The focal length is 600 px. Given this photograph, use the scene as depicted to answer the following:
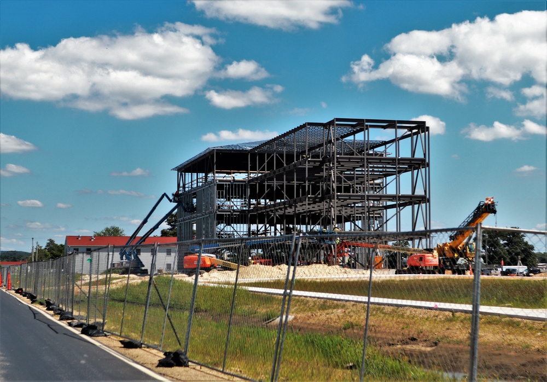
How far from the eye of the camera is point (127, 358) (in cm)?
1230

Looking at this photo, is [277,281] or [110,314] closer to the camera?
[277,281]

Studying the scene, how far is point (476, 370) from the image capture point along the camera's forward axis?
6.27 m

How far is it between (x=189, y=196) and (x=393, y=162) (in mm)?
26832

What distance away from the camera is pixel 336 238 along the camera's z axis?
28.3ft

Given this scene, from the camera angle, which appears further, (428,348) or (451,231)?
(428,348)

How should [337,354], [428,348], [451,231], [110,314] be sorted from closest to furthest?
1. [451,231]
2. [428,348]
3. [337,354]
4. [110,314]

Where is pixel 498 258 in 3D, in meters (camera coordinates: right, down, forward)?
(2.50, 0.75, 6.64)

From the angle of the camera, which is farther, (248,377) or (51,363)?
(51,363)

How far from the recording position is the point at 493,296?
7.36 m

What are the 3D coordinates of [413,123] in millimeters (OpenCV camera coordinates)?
(9805, -4739, 42031)

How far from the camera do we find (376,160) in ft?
140

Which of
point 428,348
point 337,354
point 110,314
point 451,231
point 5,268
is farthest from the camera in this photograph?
point 5,268

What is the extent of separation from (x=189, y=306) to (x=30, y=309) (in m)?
15.5

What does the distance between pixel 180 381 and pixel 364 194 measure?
32615 mm

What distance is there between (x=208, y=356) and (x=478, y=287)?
20.9 feet

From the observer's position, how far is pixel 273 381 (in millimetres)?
8781

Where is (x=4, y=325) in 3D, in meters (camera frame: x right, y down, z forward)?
(-8.23, 4.13, 18.34)

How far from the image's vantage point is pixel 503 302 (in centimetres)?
766

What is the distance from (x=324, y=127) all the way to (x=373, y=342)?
33458 millimetres

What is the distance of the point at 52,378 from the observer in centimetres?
1014

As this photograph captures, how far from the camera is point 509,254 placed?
6.61m

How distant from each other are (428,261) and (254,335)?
12.2 feet
